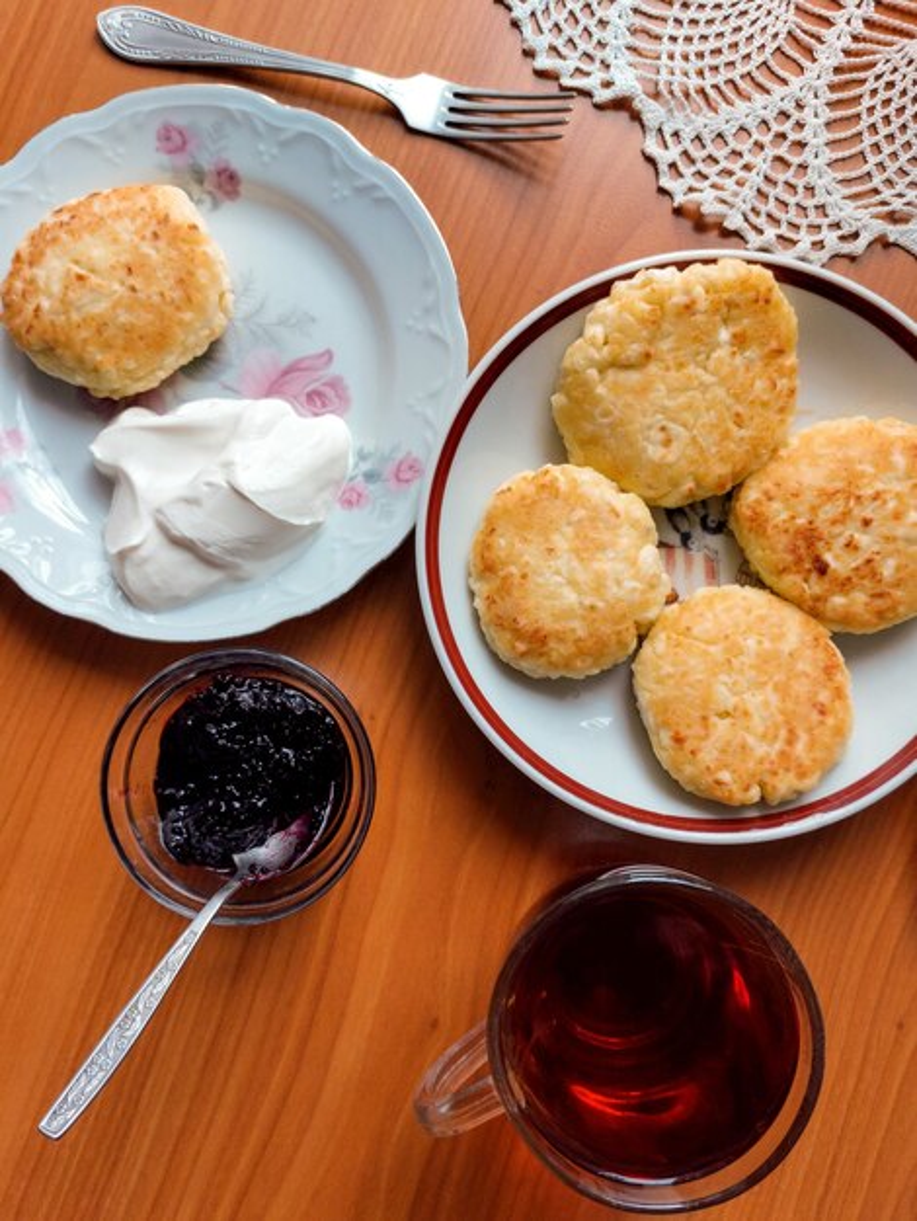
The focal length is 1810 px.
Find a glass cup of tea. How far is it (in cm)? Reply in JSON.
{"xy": [644, 1042], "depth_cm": 51.1}
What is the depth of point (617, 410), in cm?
53.8
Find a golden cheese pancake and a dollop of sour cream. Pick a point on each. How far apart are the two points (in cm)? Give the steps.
Golden cheese pancake: pixel (681, 381), depth ~ 53.7 cm
Dollop of sour cream: pixel (215, 492), depth ~ 54.4 cm
Gap across the image ~ 14.3 cm
Depth gap = 54.4 - 53.7 = 0.7 cm
Straight-line distance = sqrt(gap across the image**2 + depth gap**2) = sqrt(14.3**2 + 0.7**2) = 14.3 cm
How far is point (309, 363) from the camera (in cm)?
57.1
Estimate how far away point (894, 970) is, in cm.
56.1
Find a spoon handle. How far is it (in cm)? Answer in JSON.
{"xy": [129, 1023], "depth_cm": 52.5}
